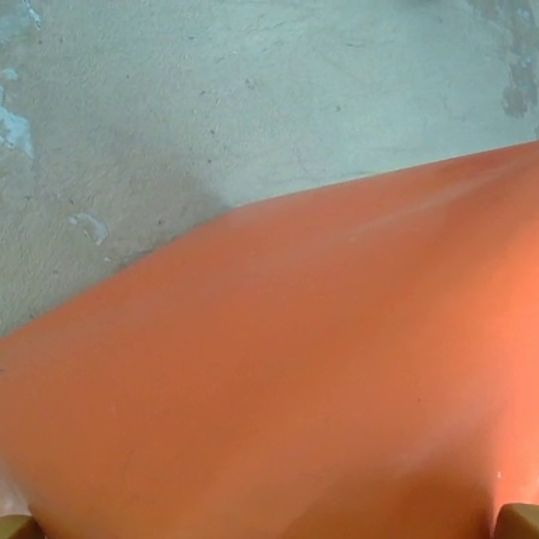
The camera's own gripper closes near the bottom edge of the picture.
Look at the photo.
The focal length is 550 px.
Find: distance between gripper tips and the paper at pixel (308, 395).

Approximately 2.7 centimeters.

